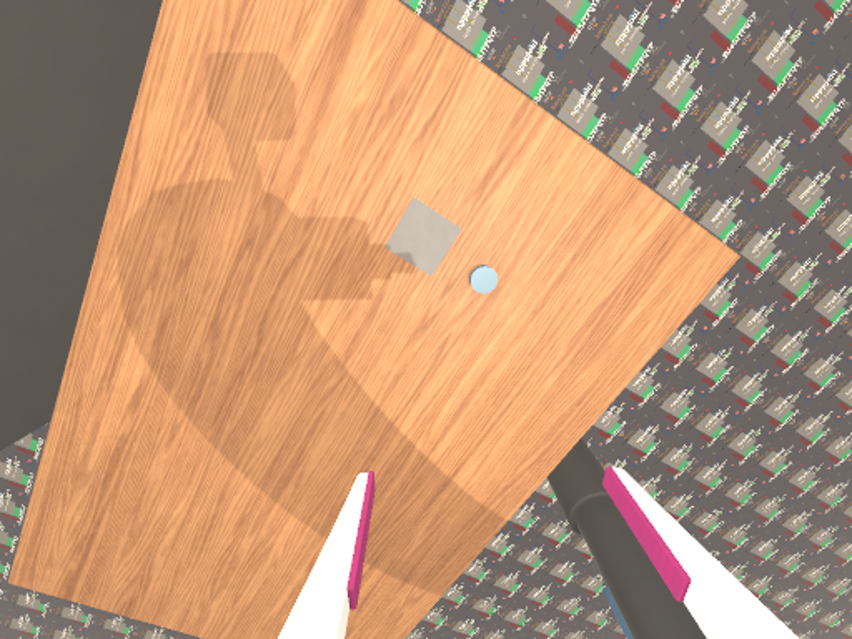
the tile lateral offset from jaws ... 1.9 centimetres to the left
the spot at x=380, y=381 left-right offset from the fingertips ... 7.5 centimetres to the left
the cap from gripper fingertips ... 27.9 centimetres
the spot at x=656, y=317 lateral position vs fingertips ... 26.5 centimetres to the right
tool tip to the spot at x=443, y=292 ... 28.6 centimetres
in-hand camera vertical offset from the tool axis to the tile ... 4.7 centimetres up
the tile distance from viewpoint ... 35.7 centimetres
